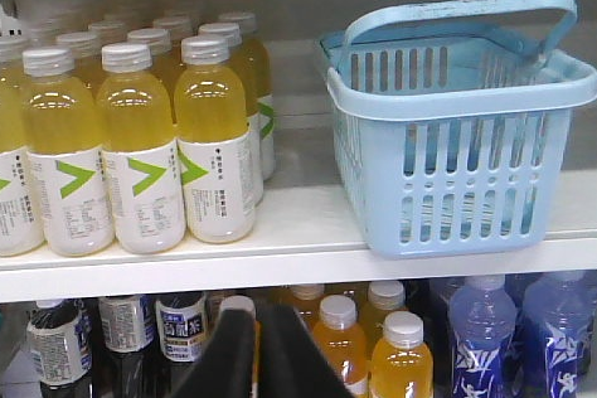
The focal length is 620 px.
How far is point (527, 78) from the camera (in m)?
0.56
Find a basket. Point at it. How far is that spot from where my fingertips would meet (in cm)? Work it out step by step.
Where the fingertips would meet: at (259, 350), depth ≈ 12.0 cm
Basket: at (462, 188), depth ≈ 49.7 cm
Ahead = object depth − fingertip depth = 49.7 − 12.0 = 37.7 cm
Right of the fingertips ≈ 16.3 cm
Down from the fingertips ≈ -3.6 cm
Distance = √(ahead² + right² + down²) = √(37.7² + 16.3² + (-3.6)²) = 41.2 cm
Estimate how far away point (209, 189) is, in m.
0.55
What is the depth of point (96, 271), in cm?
56.0
